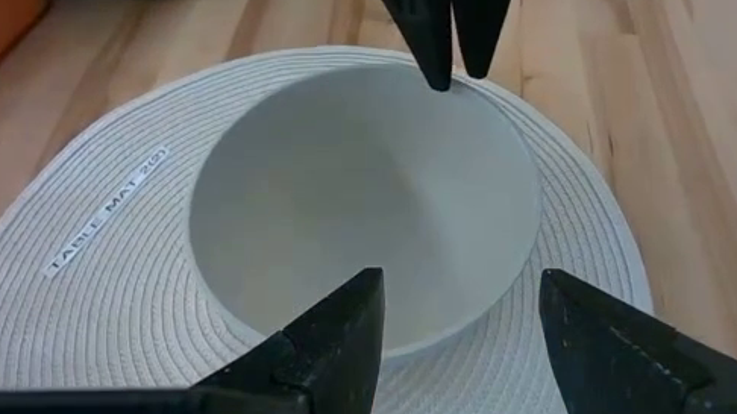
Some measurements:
What distance is point x=598, y=52 from the camera at?
Answer: Looks like 343 millimeters.
What distance is point x=449, y=332 from the camera at?
Answer: Looks like 173 millimeters.
What distance is point x=326, y=313 from the camera at?
Answer: Looks like 83 millimeters.
What distance is point x=387, y=41 from the camera at?
Answer: Looks like 369 millimeters.
What distance is point x=26, y=21 from the camera at?
Answer: Looks like 419 millimeters.
